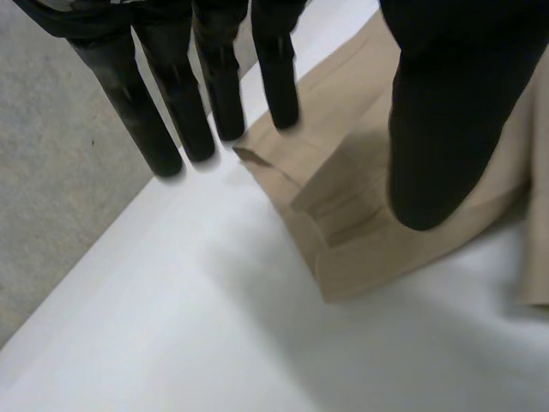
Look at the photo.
Query: How far does the camera sit from the spot at (x=75, y=312) (centimeters)?
Result: The spot at (x=75, y=312) sits about 41.5 cm away.
Query: What's the distance to the spot at (x=5, y=239) from the camera position (centimeters)?
Result: I'd estimate 46.9 cm.
Query: Quick check: how far is the spot at (x=32, y=123) from the spot at (x=81, y=200) (centimeters)?
Result: My estimate is 12.3 cm.
